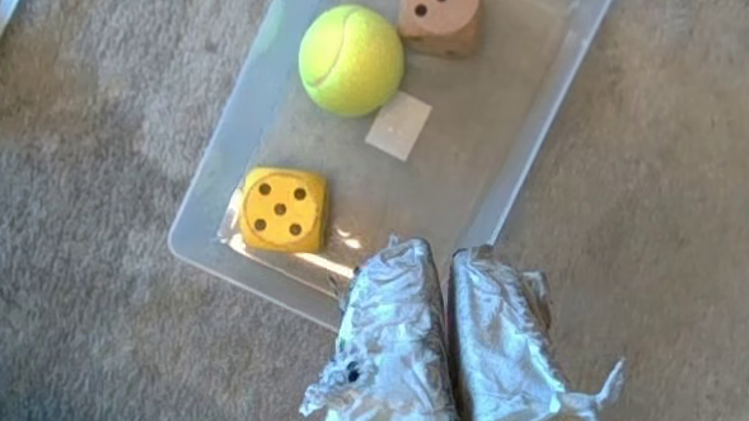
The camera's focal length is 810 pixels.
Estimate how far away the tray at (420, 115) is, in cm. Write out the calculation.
Real size ≈ 20.2 cm
Opposite edges: (256, 39), (529, 167)
Apparent size = √((529 − 256)² + (167 − 39)²) = 302 px
Distance = focal length × real size ÷ apparent size = 810 × 20.2 ÷ 302 = 54.2 cm
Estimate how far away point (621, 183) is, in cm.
54.5
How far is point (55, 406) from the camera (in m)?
0.570
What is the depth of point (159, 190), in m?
0.555
